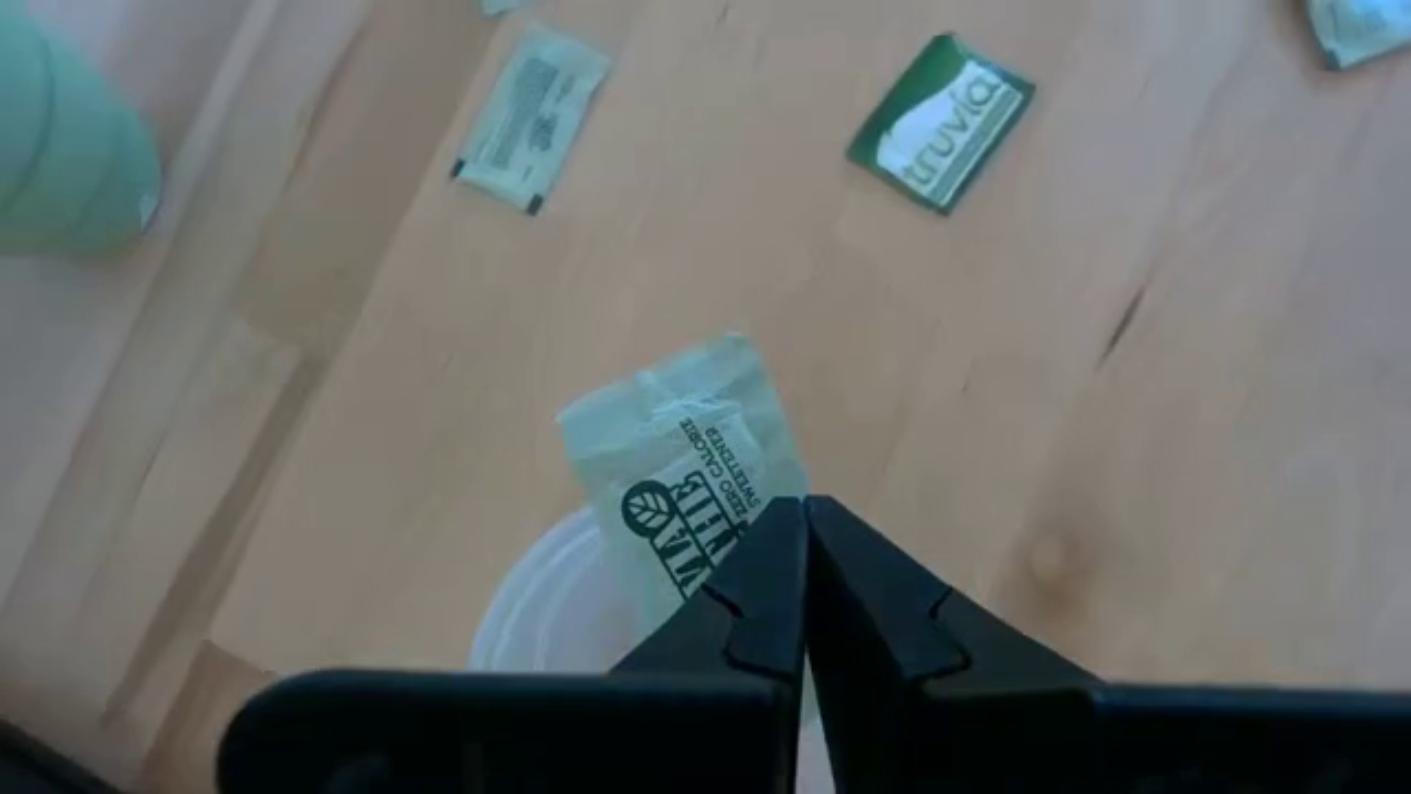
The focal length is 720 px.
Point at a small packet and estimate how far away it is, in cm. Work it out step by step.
Pixel: (949, 113)
Edge pixels: (896, 183), (985, 60)
Apparent size = sqrt((985 - 896)^2 + (183 - 60)^2) = 152 px
Real size: about 5.3 cm
Depth = focal length * real size / apparent size = 720 * 5.3 / 152 = 25.1 cm
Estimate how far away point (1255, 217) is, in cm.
23.0
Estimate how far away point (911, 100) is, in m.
0.24
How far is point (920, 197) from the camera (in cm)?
23.5
